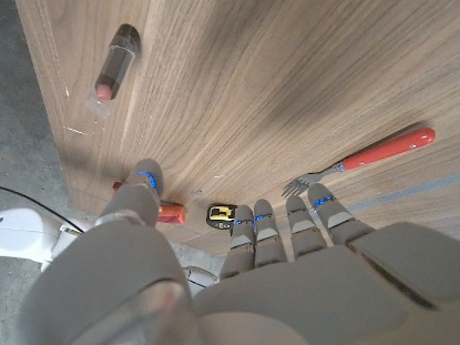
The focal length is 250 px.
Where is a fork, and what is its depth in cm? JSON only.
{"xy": [419, 138], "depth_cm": 21.8}
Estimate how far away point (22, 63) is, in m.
0.86
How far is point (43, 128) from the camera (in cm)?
84.0
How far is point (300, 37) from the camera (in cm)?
18.3
